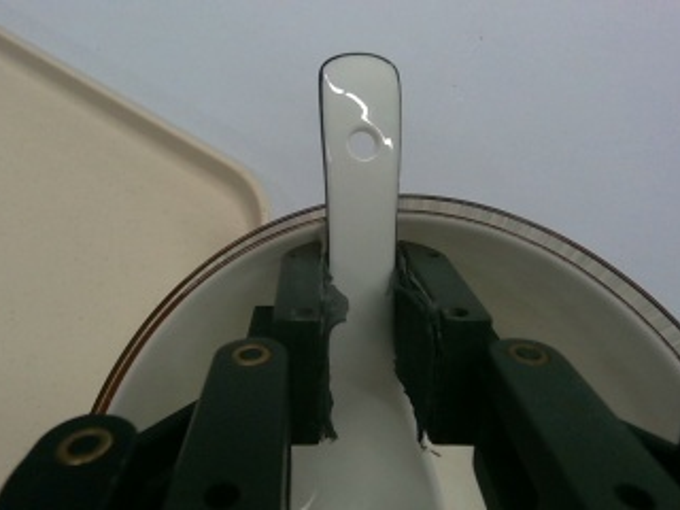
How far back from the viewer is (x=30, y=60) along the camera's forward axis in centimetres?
21.0

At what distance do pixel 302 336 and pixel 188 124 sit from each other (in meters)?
0.163

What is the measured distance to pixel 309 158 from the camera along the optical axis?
201 millimetres

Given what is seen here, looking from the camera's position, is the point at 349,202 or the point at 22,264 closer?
the point at 349,202

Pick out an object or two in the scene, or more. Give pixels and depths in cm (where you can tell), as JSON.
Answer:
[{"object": "white dish", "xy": [551, 277]}, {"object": "white ceramic spoon", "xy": [360, 160], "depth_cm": 9.0}]

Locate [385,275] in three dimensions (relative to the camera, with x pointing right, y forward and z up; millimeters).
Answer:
(9, 96, -4)

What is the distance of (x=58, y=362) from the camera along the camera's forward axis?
6.06 inches

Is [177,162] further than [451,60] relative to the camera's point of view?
No

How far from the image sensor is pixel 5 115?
20.1 centimetres

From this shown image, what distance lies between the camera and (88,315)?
0.162 metres

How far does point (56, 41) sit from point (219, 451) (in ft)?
0.840

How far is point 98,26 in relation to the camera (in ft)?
0.769

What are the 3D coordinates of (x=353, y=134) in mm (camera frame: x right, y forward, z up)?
(3, 89, 23)

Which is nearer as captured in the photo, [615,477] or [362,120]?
[615,477]

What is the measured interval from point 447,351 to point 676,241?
0.544 feet

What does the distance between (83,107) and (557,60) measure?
228 mm

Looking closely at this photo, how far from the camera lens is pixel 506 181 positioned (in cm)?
20.0

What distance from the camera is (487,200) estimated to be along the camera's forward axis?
0.196 metres
